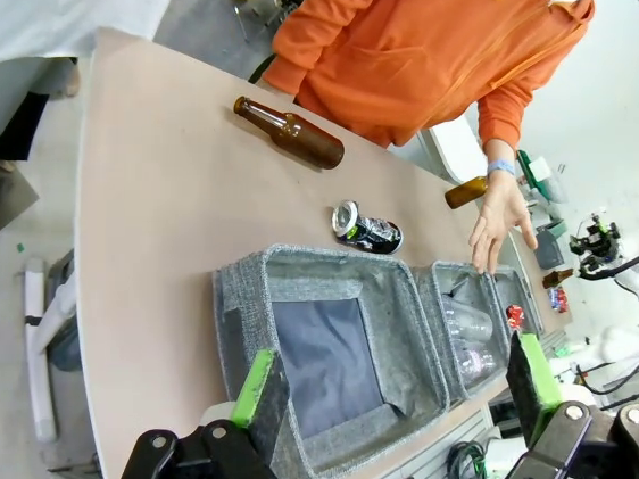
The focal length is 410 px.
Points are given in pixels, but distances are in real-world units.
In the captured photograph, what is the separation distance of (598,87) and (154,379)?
379.4cm

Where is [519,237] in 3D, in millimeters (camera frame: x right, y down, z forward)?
(1114, -14, 2123)

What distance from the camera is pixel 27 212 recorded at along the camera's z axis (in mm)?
1028

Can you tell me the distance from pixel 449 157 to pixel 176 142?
1.05 m

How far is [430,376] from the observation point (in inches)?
20.92

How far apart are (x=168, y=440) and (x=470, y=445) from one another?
1019mm

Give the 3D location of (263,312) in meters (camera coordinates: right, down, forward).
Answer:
(-0.048, 0.062, 0.344)

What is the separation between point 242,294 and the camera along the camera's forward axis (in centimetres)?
37.0

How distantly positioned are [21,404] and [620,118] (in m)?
4.20

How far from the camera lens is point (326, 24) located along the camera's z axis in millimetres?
643

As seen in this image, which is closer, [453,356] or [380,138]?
[453,356]

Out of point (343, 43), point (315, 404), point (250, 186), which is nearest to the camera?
point (315, 404)

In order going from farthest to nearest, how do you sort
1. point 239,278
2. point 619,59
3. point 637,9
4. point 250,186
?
1. point 619,59
2. point 637,9
3. point 250,186
4. point 239,278

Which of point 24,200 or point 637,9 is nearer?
point 24,200

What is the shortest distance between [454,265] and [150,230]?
0.50 metres

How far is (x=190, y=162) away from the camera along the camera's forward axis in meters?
0.47

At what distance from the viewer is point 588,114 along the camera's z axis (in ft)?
9.66

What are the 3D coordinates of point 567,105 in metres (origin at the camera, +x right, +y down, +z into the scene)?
(2.139, -1.162, 2.980)

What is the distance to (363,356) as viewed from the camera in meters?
0.54

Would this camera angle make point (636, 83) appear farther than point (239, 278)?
Yes

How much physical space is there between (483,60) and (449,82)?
0.09m

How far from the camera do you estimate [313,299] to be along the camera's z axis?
20.05 inches

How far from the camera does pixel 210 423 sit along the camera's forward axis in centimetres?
9.9
